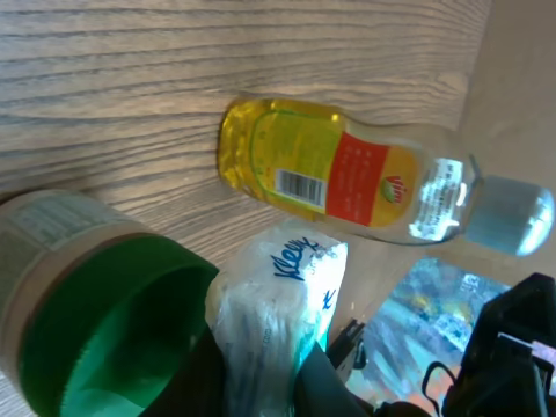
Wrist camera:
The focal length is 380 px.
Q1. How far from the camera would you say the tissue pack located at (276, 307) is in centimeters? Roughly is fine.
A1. 8 cm

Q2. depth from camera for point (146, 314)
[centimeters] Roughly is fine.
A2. 12 cm

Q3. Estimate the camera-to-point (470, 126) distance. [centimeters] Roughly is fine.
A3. 80 cm

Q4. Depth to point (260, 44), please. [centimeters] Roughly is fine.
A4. 23 cm

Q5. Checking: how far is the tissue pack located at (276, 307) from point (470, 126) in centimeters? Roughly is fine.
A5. 85 cm

